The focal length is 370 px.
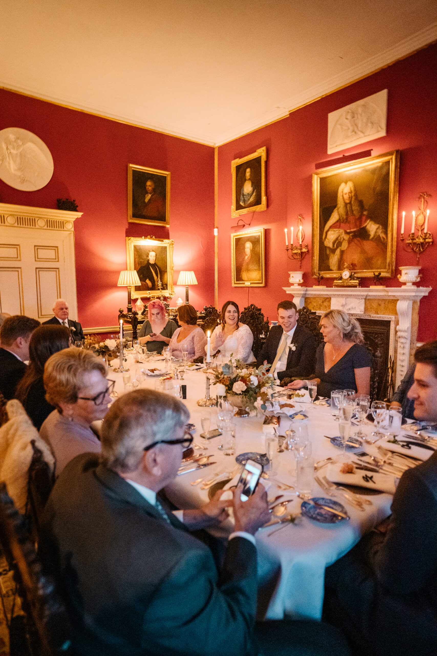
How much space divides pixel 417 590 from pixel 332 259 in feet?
15.7

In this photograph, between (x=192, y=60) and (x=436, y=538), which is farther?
(x=192, y=60)

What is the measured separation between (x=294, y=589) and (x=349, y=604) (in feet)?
0.86

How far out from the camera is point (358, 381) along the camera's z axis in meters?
2.95

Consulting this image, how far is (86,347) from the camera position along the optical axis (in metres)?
4.06

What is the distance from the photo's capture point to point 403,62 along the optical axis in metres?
4.50

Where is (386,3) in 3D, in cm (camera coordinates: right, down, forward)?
(176, -338, 384)

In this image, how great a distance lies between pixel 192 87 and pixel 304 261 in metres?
3.10

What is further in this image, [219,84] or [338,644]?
[219,84]

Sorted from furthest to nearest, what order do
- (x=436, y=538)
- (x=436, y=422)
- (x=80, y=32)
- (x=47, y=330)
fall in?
1. (x=80, y=32)
2. (x=47, y=330)
3. (x=436, y=422)
4. (x=436, y=538)

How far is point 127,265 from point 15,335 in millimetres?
4077

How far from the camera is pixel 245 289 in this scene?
23.7 feet

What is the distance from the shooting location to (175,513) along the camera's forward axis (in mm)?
1377

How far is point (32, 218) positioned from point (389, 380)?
5.54 metres

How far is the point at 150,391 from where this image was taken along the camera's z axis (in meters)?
1.12

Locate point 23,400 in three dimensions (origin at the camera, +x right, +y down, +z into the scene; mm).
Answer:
(-1074, 400, 2023)

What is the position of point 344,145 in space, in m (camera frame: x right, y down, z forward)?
(1.79, -2.59, 5.23)

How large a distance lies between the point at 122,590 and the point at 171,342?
3847 millimetres

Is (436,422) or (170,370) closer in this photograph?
(436,422)

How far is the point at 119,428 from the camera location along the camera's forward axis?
1023mm

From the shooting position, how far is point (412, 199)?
4547 millimetres

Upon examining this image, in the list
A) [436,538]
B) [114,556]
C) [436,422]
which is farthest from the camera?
[436,422]

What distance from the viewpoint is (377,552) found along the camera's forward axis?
4.18 feet
